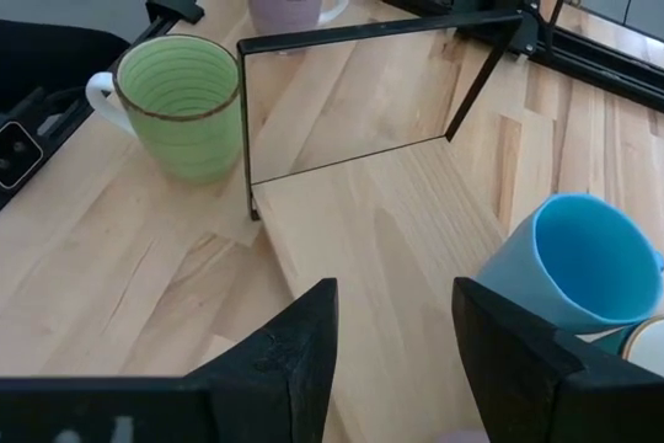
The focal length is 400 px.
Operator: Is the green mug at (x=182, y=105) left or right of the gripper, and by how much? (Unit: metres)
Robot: left 0.164
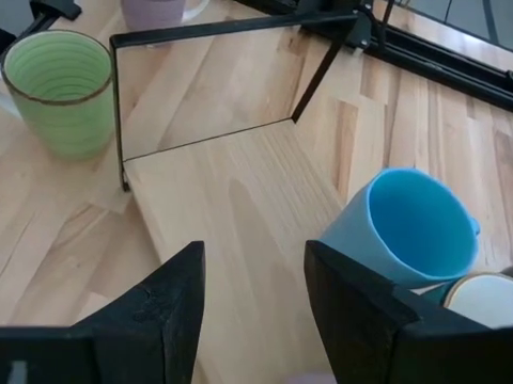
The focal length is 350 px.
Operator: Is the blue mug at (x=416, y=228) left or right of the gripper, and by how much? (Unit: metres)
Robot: right 0.156
